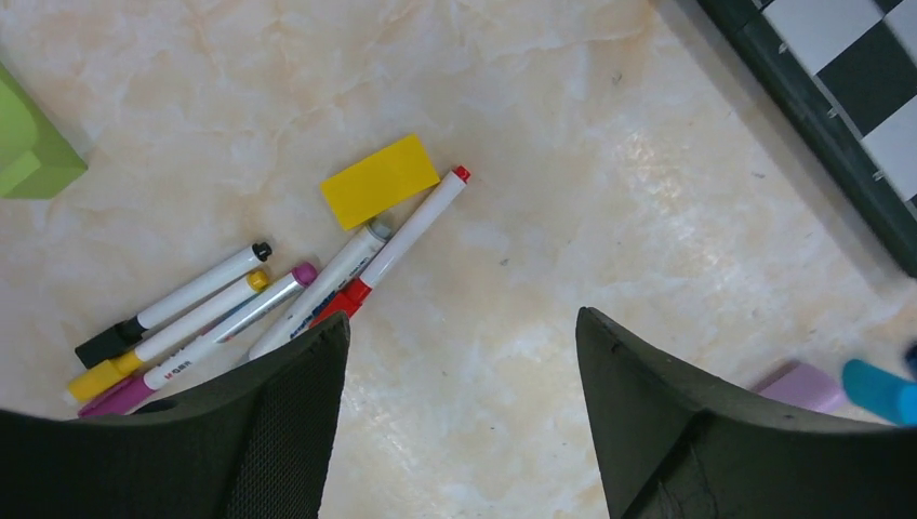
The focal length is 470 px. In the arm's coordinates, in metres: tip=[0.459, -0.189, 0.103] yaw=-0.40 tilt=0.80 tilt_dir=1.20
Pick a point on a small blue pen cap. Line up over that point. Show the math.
Small blue pen cap: at (880, 391)
Spot straight below the gripper: (470, 287)
Gap right in the picture ~ 0.192 m
Gap up in the picture ~ -0.046 m
Picture right, in the arm's axes = (cos(yaw), sin(yaw)) = (cos(-0.40), sin(-0.40)) = (0.921, -0.389)
Picture up, in the arm's axes = (-sin(yaw), cos(yaw)) = (0.389, 0.921)
Move = gap right * picture right + gap up * picture up = 0.192 * (0.921, -0.389) + (-0.046) * (0.389, 0.921) = (0.159, -0.117) m
Goal = tip + move = (0.459, -0.189) + (0.159, -0.117) = (0.618, -0.306) m
Length of the move = sqrt(0.159**2 + (-0.117)**2) = 0.197 m
Lined up before the move (within 0.02 m)? 0.197 >= 0.02, so no
